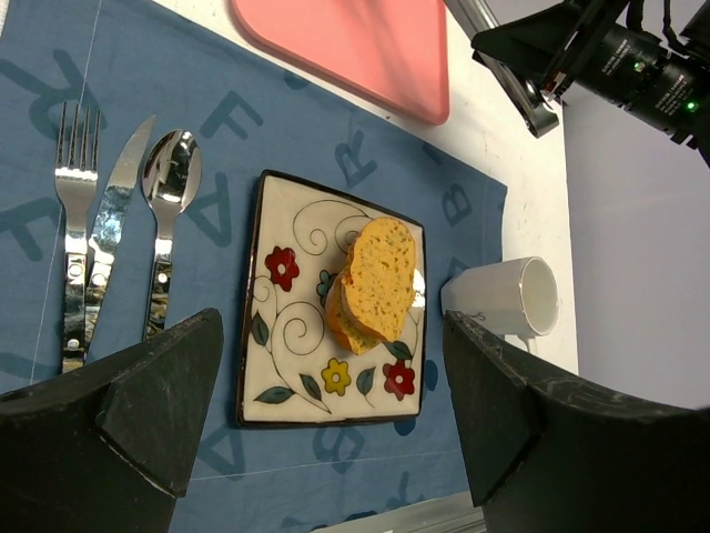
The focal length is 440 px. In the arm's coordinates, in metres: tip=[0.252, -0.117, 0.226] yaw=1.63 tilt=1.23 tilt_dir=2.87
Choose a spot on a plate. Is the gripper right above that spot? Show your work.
Plate: at (279, 368)
Where the gripper would land: (139, 341)
Gap right in the picture ≈ 0.111 m
Gap up in the picture ≈ -0.018 m
Picture right, in the arm's axes = (cos(yaw), sin(yaw)) = (cos(1.63), sin(1.63)) = (-0.059, 0.998)
Picture up, in the arm's axes = (-sin(yaw), cos(yaw)) = (-0.998, -0.059)
Move = gap right × picture right + gap up × picture up = 0.111 × (-0.059, 0.998) + (-0.018) × (-0.998, -0.059) = (0.011, 0.112) m
Goal = tip + move = (0.252, -0.117) + (0.011, 0.112) = (0.263, -0.005) m
Distance to move = √(0.011² + 0.112²) = 0.113 m
Lined up (within 0.02 m)? 0.113 ≥ 0.02, so no
